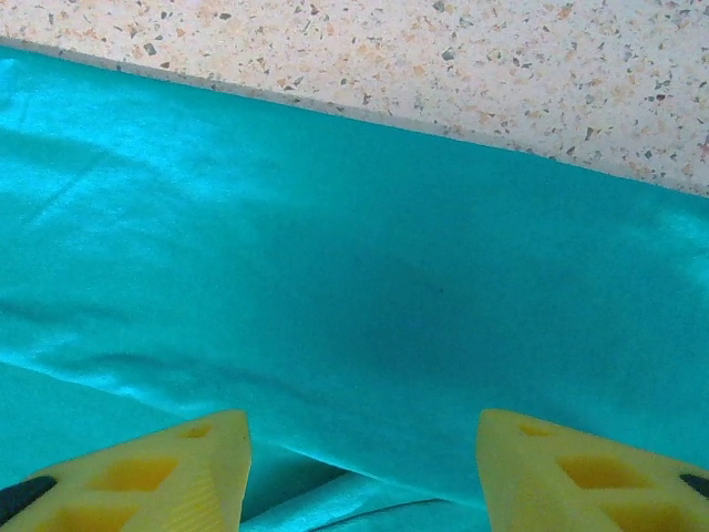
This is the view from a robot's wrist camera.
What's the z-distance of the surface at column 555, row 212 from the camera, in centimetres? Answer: About 14.5 cm from the camera.
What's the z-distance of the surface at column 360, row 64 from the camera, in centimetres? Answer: About 14.7 cm from the camera.
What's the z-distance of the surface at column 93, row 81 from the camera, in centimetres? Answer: About 14.4 cm from the camera.
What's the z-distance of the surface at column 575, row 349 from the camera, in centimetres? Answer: About 14.4 cm from the camera.
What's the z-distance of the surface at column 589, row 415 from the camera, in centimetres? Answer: About 14.4 cm from the camera.
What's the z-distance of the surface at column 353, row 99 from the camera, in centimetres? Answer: About 14.7 cm from the camera.
